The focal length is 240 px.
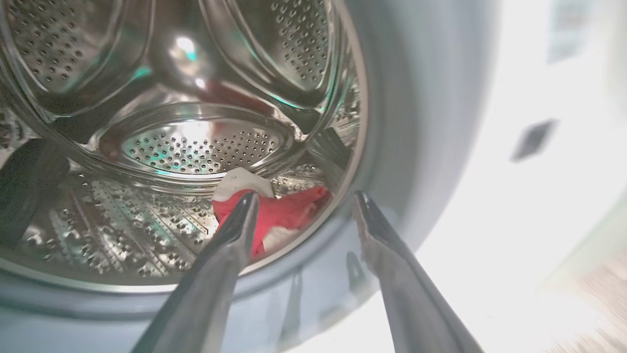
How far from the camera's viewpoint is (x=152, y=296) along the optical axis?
23.6 cm

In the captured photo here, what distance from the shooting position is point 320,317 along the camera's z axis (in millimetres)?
184

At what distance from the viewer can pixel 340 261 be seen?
0.192 m

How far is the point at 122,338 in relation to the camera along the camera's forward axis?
19.5 cm

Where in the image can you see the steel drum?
[195, 142]

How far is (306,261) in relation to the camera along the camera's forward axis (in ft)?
0.706

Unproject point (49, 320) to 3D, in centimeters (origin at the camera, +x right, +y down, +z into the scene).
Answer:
(-20.6, 11.3, 17.9)

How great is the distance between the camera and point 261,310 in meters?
0.211

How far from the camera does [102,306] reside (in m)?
0.210

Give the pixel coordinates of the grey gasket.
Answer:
[394,122]

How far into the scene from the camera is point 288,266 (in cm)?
22.6
